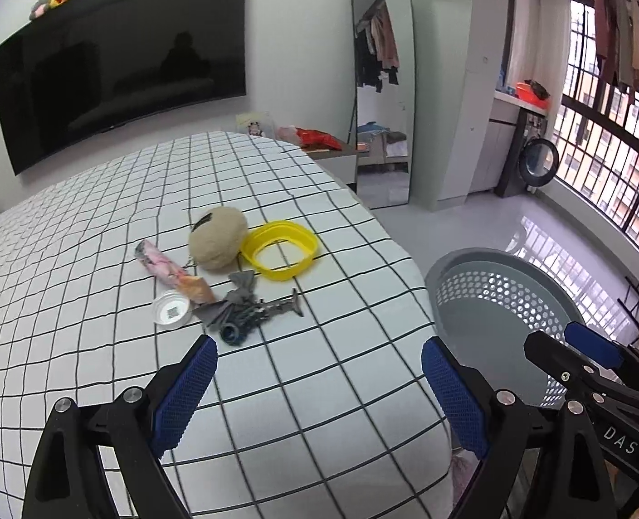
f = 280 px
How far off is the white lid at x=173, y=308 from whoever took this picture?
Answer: The white lid at x=173, y=308 lies at roughly 23.1 centimetres from the camera.
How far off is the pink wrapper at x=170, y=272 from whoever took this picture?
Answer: The pink wrapper at x=170, y=272 lies at roughly 22.0 centimetres from the camera.
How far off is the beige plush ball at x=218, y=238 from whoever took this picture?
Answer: The beige plush ball at x=218, y=238 lies at roughly 24.3 centimetres from the camera.
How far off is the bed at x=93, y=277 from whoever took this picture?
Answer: The bed at x=93, y=277 lies at roughly 25.3 centimetres from the camera.
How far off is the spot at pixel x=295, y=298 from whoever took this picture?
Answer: The spot at pixel x=295, y=298 lies at roughly 24.3 centimetres from the camera.
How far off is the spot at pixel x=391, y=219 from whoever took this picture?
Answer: The spot at pixel x=391, y=219 lies at roughly 165.7 centimetres from the camera.
